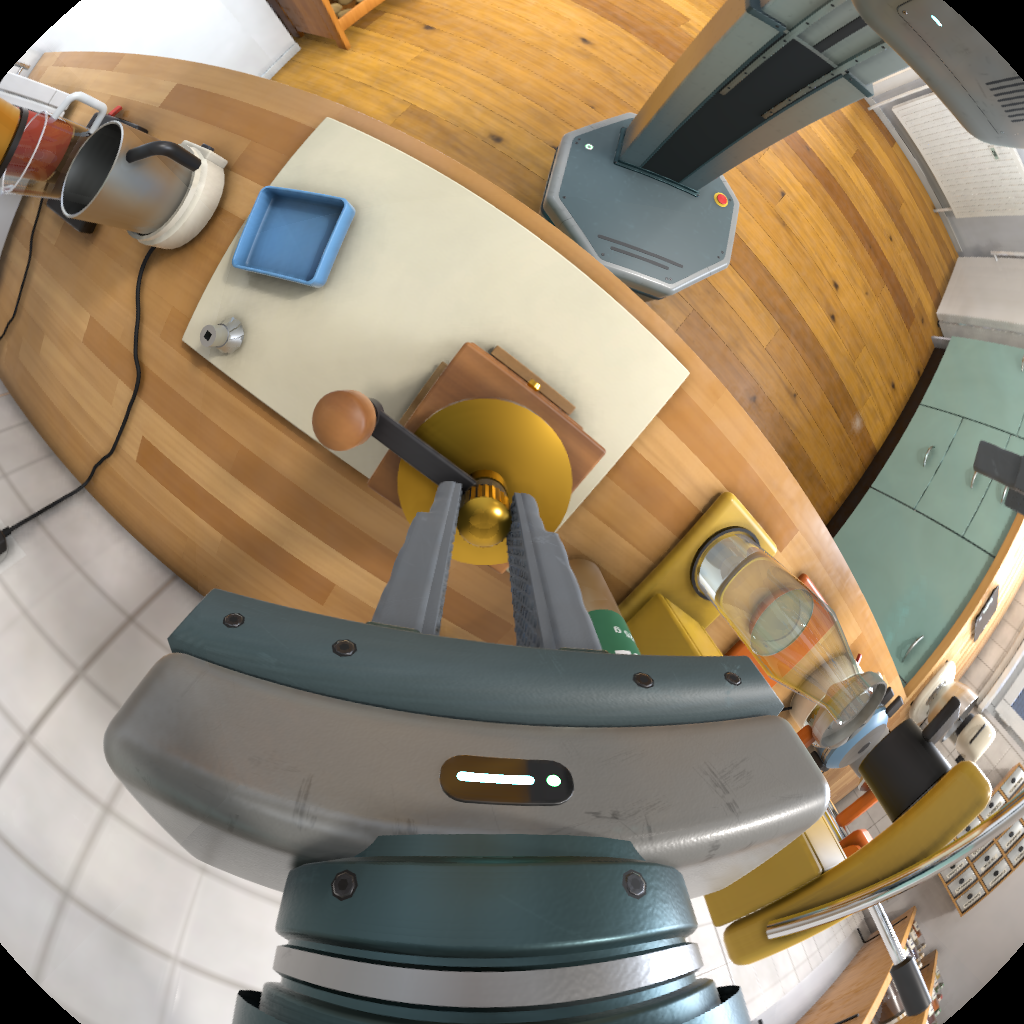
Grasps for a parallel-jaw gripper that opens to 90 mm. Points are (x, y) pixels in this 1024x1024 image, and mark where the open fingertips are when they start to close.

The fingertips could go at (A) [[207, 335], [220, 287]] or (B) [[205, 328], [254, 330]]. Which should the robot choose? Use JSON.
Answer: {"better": "B", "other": "slips"}

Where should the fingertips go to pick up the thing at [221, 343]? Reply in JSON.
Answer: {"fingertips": [[221, 359], [230, 310]]}

